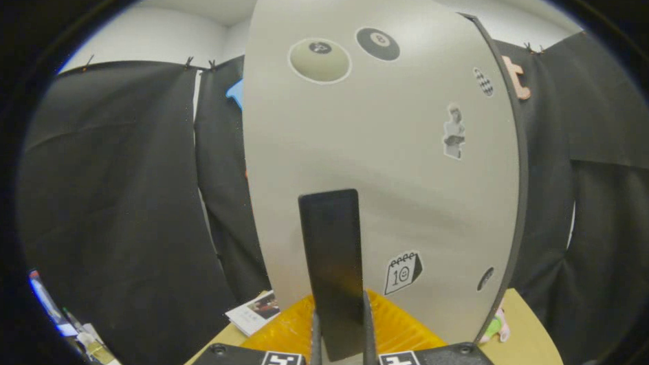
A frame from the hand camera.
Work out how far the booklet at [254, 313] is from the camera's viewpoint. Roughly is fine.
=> 0.58m
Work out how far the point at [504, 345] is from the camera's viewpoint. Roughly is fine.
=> 0.32m
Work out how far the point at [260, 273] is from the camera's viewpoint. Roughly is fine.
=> 0.93m
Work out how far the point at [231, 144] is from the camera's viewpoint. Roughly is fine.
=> 0.97m
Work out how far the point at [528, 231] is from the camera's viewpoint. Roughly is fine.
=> 0.68m
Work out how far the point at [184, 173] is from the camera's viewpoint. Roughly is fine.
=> 0.92m
